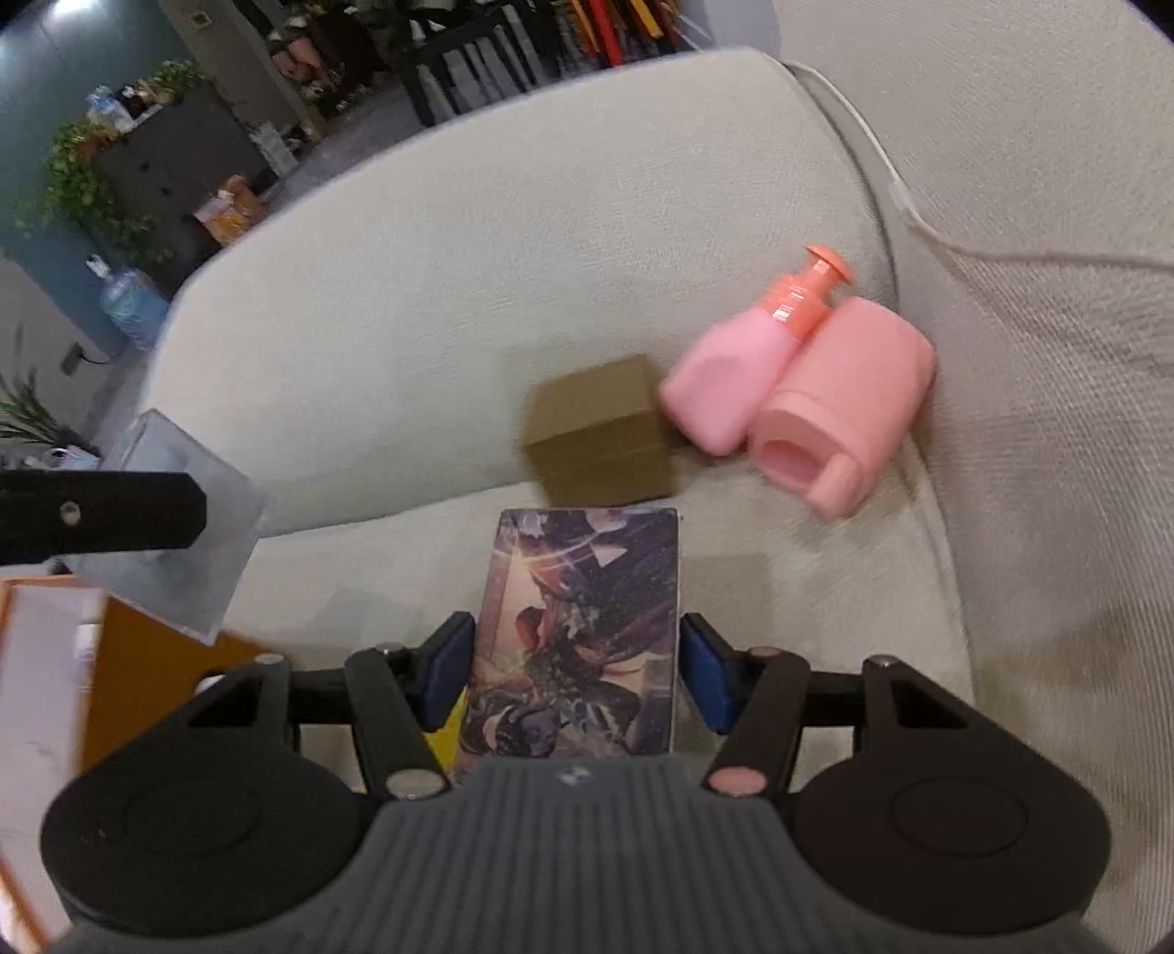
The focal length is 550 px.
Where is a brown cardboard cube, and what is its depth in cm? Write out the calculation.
Pixel: (593, 432)
Edges: (525, 454), (665, 422)
Size in pixels = √((665 - 525)² + (454 - 422)²) = 144 px
Real size ≈ 6.1 cm
Distance = focal length × real size / size in pixels = 550 × 6.1 / 144 = 23.3 cm
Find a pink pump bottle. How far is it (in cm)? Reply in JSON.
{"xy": [723, 379], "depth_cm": 22.5}
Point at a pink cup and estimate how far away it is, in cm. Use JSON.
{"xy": [845, 402], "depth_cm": 18.8}
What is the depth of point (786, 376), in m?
0.206
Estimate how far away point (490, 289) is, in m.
0.269
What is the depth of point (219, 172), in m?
2.270
